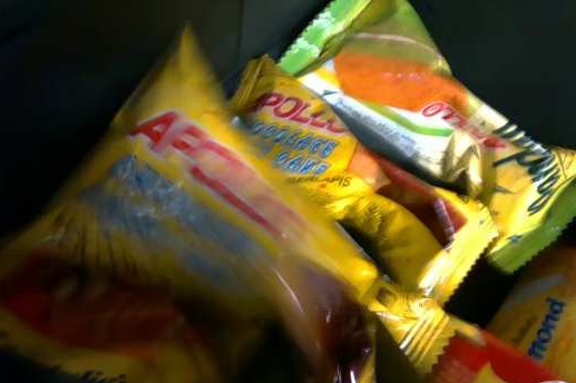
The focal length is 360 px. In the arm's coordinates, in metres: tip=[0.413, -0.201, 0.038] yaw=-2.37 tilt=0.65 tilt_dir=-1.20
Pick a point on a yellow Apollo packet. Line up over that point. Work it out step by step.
Yellow Apollo packet: at (427, 228)
Spot straight below the gripper: (325, 328)
Error right in the picture ≈ 0.034 m
Error up in the picture ≈ 0.027 m
Picture right, in the arm's axes = (cos(yaw), sin(yaw)) = (cos(-2.37), sin(-2.37)) = (-0.717, -0.697)
Picture up, in the arm's axes = (-sin(yaw), cos(yaw)) = (0.697, -0.717)
Move = error right × picture right + error up × picture up = 0.034 × (-0.717, -0.697) + 0.027 × (0.697, -0.717) = (-0.006, -0.043) m
Goal = tip + move = (0.413, -0.201) + (-0.006, -0.043) = (0.407, -0.244) m
Distance to move = √((-0.006)² + (-0.043)²) = 0.043 m
Lined up before moving (within 0.02 m)? 0.043 ≥ 0.02, so no
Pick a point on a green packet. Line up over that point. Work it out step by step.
Green packet: at (364, 57)
Spot straight below the gripper: (325, 328)
Error right in the picture ≈ 0.019 m
Error up in the picture ≈ 0.088 m
Picture right, in the arm's axes = (cos(yaw), sin(yaw)) = (cos(-2.37), sin(-2.37)) = (-0.717, -0.697)
Picture up, in the arm's axes = (-sin(yaw), cos(yaw)) = (0.697, -0.717)
Move = error right × picture right + error up × picture up = 0.019 × (-0.717, -0.697) + 0.088 × (0.697, -0.717) = (0.048, -0.076) m
Goal = tip + move = (0.413, -0.201) + (0.048, -0.076) = (0.461, -0.277) m
Distance to move = √(0.048² + (-0.076)²) = 0.090 m
Lined up before moving (within 0.02 m)? 0.090 ≥ 0.02, so no
